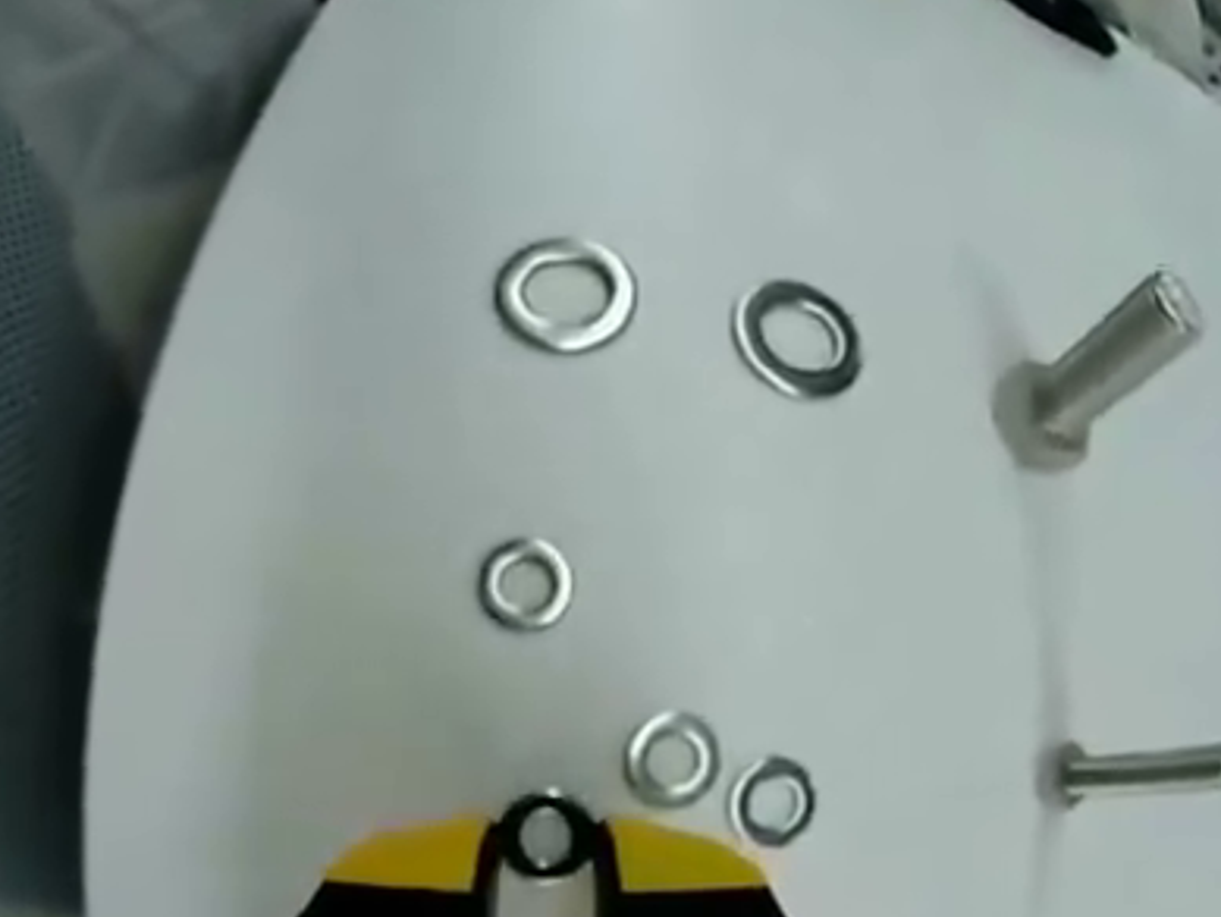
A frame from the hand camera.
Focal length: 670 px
Measure the width of the small washer seen at (569,337) from the image. (Unit: mm) 36 millimetres
I'd like the distance from the camera to the small washer seen at (569,337). (Unit: mm) 159 millimetres
